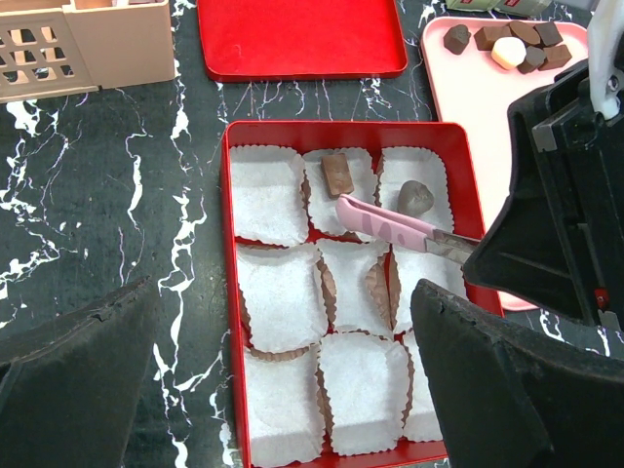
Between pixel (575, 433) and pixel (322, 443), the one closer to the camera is pixel (575, 433).
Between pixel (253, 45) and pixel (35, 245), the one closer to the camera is pixel (35, 245).
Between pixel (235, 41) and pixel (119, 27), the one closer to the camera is pixel (119, 27).
